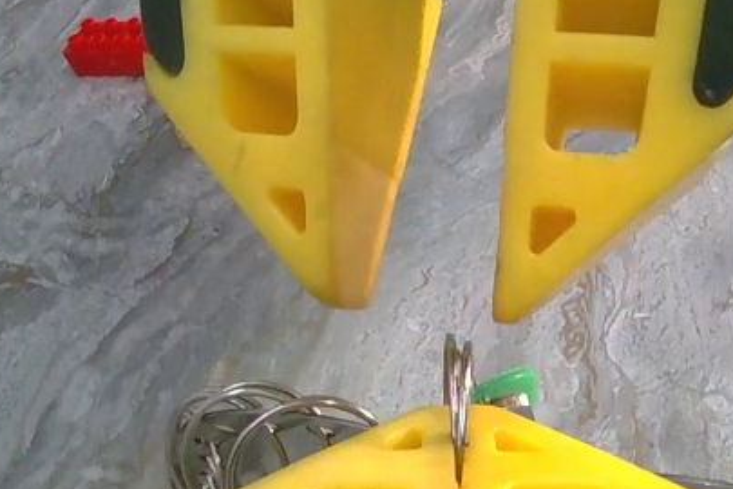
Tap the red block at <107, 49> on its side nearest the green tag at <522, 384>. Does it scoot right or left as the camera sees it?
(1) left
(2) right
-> (1) left
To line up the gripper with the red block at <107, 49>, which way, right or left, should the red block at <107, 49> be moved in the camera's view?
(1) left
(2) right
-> (2) right
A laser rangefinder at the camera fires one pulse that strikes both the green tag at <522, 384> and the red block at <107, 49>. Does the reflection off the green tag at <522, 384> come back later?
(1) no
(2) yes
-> (1) no
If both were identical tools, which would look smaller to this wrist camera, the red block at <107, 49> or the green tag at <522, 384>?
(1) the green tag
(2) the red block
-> (2) the red block
